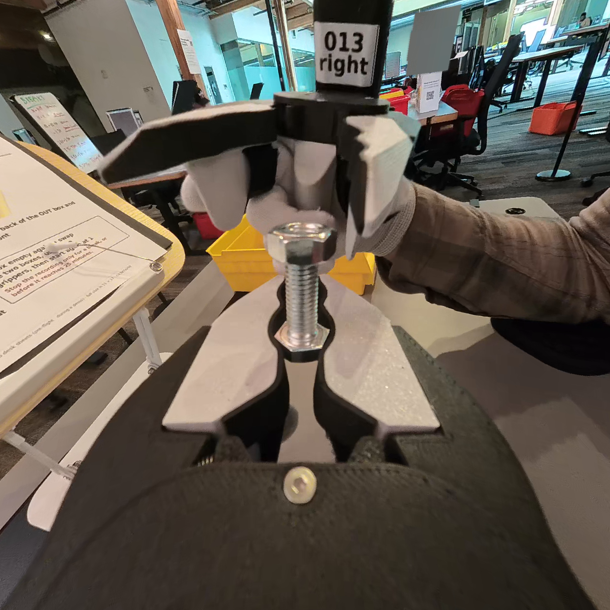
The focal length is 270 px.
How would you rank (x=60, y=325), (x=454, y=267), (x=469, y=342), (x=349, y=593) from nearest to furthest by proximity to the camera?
(x=349, y=593) < (x=60, y=325) < (x=454, y=267) < (x=469, y=342)

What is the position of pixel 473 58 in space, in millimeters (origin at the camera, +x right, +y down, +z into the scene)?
(1479, -2162, 2304)

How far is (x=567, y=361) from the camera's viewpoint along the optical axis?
0.955 ft

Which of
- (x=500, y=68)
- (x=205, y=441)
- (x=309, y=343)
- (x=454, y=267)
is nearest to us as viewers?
(x=205, y=441)

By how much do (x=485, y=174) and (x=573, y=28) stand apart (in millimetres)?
4546

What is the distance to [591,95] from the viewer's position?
4.349 metres

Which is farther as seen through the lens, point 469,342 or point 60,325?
point 469,342

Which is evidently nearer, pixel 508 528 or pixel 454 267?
pixel 508 528

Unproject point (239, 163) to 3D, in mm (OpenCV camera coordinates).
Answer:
(-36, -79, 146)

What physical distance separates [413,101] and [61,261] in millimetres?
2342

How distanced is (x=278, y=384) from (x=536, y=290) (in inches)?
12.23

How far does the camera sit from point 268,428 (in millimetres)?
76

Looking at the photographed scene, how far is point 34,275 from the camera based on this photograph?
0.234 metres

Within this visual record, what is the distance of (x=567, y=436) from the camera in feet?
0.820

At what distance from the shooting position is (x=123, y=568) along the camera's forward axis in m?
0.040

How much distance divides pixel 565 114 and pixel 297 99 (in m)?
4.841

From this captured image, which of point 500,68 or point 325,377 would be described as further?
point 500,68

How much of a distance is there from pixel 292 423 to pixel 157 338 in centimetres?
31.1

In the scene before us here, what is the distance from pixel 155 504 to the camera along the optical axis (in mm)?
47

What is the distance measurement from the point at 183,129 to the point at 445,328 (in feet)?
1.230

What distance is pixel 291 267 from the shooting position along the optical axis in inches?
2.86

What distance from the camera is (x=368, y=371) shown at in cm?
7.7

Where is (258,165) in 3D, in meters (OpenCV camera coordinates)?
(-0.028, -0.083, 0.156)
